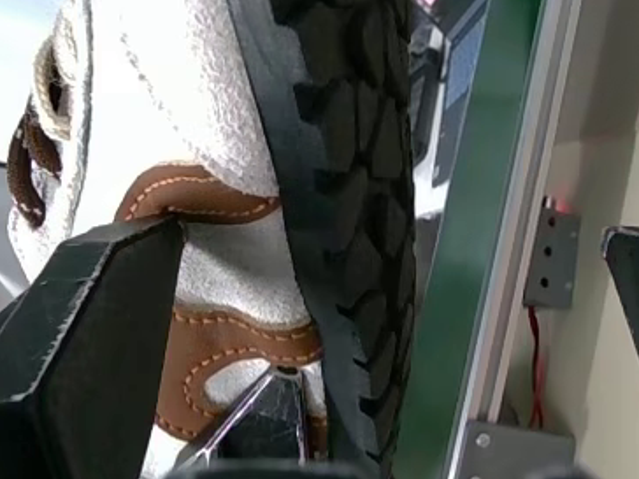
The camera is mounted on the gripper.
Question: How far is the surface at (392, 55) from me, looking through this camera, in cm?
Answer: About 9.1 centimetres

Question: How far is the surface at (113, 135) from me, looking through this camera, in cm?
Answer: About 10.9 centimetres

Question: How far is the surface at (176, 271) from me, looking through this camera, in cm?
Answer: About 9.2 centimetres

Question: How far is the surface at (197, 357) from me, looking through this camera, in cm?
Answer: About 12.1 centimetres

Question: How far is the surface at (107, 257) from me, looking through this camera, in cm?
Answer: About 7.6 centimetres

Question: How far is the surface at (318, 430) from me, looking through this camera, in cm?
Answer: About 12.3 centimetres

